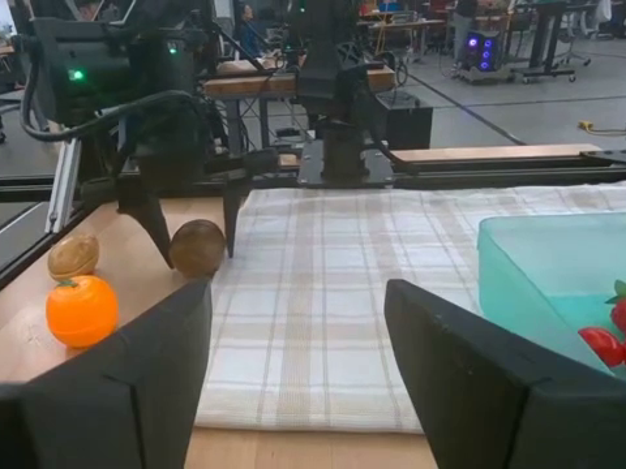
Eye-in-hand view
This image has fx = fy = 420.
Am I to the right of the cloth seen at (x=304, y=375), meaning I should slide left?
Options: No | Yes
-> No
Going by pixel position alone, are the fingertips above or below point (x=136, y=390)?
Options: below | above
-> above
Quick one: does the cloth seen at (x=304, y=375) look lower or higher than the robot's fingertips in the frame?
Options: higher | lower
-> lower
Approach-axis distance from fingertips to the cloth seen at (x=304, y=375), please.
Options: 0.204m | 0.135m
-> 0.135m
